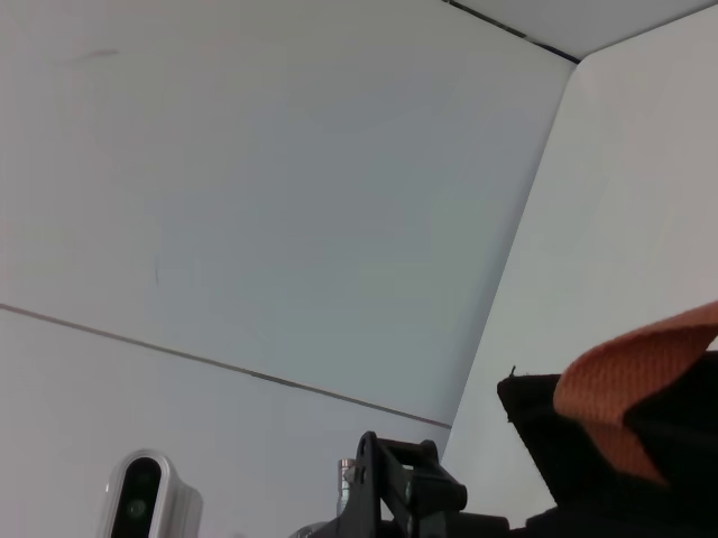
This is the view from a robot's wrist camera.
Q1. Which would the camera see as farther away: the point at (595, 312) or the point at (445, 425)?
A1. The point at (445, 425).

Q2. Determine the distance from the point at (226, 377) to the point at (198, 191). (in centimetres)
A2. 19.5 centimeters.

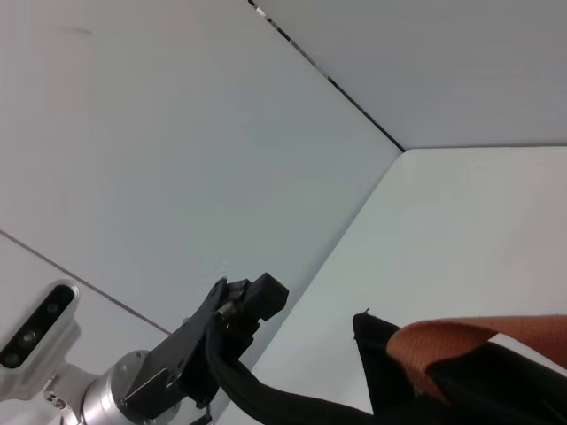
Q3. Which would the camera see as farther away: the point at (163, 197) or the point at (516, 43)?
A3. The point at (163, 197).

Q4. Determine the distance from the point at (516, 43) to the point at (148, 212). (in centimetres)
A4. 48.8 centimeters.

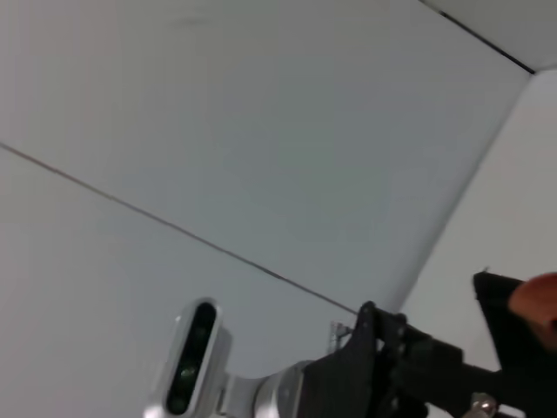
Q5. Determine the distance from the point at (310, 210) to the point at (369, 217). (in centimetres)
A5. 9.1 centimeters.

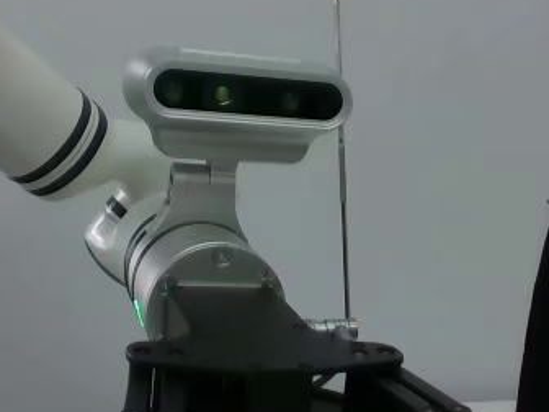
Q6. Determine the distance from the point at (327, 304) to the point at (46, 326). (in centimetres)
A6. 24.7 centimeters.

